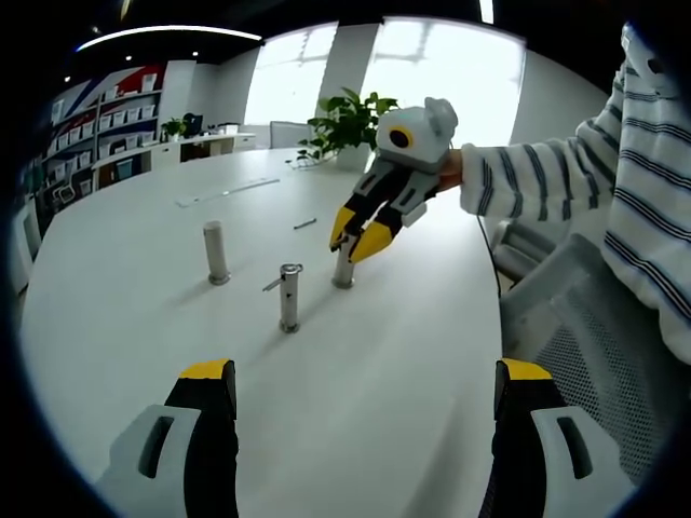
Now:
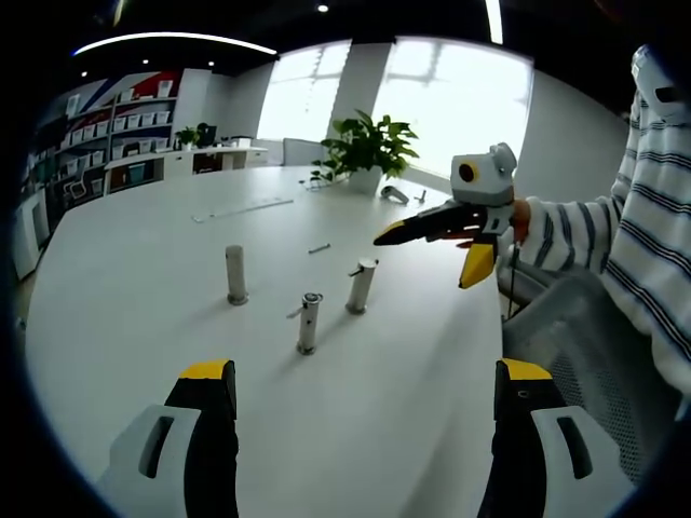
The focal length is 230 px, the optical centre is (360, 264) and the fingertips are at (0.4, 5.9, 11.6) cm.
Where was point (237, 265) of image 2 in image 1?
[216, 243]
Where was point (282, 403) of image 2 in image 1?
[265, 385]
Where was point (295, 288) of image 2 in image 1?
[278, 264]
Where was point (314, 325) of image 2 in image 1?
[295, 299]
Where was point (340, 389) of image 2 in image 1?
[327, 367]
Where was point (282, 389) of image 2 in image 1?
[267, 368]
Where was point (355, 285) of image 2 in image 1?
[340, 259]
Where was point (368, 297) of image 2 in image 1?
[355, 270]
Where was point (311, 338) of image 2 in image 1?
[293, 313]
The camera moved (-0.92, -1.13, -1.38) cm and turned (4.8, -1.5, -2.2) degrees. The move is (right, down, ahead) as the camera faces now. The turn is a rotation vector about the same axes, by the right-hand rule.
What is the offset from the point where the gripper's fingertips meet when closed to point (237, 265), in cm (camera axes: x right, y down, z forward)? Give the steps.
In image 1: (216, 243)
Lens distortion: too large to triangulate
Estimated depth ≈ 21.0 cm
Right of the camera ≈ -12.5 cm
Down from the camera ≈ 0.1 cm
From the fingertips = (right, down, depth) - fingertips = (-12.5, 0.1, 21.0) - (0.4, 5.9, 11.6) = (-12.9, -5.8, 9.4) cm
Would the fingertips close on that exact spot? no
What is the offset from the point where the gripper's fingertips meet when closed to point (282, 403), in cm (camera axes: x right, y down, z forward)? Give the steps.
In image 1: (265, 385)
Lens distortion: too large to triangulate
Estimated depth ≈ 15.0 cm
Right of the camera ≈ -6.2 cm
Down from the camera ≈ 11.0 cm
From the fingertips = (right, down, depth) - fingertips = (-6.2, 11.0, 15.0) - (0.4, 5.9, 11.6) = (-6.6, 5.1, 3.4) cm
Would the fingertips close on that exact spot? no
